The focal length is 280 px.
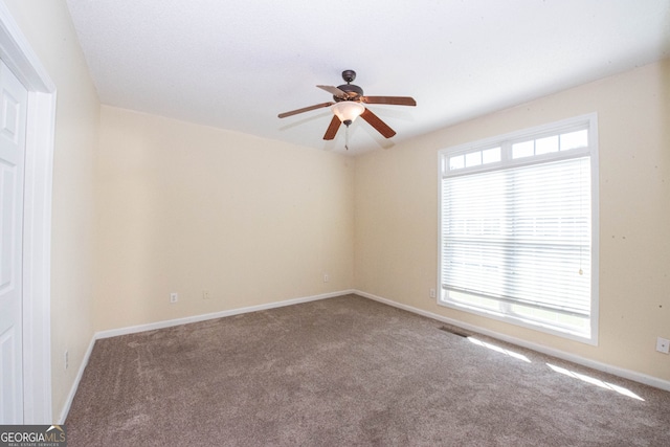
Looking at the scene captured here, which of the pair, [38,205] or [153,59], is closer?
[38,205]

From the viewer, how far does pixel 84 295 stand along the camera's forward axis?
254cm

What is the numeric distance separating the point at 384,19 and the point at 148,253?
11.4ft

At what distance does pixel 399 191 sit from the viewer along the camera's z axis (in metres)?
4.40

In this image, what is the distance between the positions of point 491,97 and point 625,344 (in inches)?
100

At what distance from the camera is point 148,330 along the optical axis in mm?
3309

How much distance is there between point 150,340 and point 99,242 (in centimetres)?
123

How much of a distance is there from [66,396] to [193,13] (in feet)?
8.76

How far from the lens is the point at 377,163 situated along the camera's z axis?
4801mm

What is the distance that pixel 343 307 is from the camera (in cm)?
436

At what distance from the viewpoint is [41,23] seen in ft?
4.60

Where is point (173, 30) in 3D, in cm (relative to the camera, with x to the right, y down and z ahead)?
(-114, -136, 194)

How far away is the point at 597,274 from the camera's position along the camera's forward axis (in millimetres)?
2512

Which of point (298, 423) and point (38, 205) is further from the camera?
point (298, 423)

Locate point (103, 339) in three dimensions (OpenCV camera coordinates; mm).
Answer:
(-2544, 1275, 3023)

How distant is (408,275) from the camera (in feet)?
13.9

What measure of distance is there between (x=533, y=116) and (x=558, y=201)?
3.06ft

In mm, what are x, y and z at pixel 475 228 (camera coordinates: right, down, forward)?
(1784, 66, 3492)

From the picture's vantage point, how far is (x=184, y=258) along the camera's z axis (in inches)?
141

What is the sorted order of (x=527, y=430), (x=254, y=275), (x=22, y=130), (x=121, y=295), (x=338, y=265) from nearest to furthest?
(x=22, y=130)
(x=527, y=430)
(x=121, y=295)
(x=254, y=275)
(x=338, y=265)

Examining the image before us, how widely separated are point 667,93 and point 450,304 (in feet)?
9.19

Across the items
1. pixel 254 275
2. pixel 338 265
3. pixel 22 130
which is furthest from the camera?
pixel 338 265
